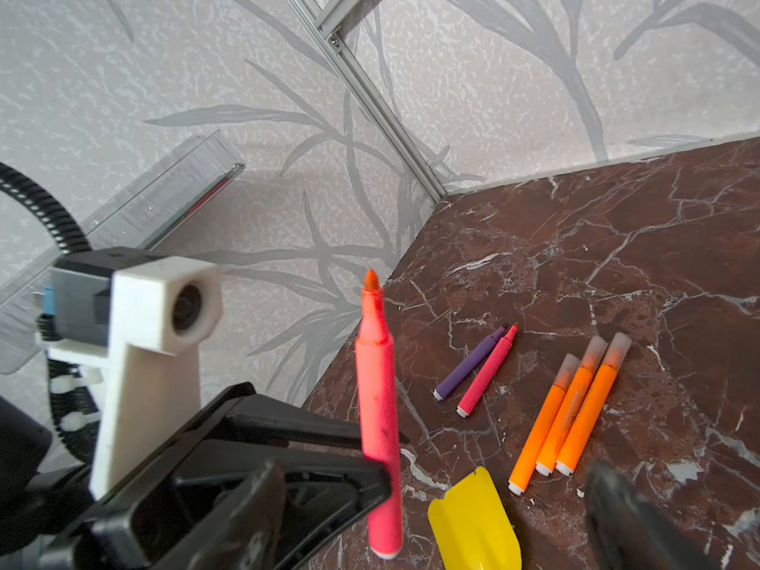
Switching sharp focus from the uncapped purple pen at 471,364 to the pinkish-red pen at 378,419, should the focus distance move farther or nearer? nearer
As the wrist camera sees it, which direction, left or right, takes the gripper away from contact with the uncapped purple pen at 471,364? left
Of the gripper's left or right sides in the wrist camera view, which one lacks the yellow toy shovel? left
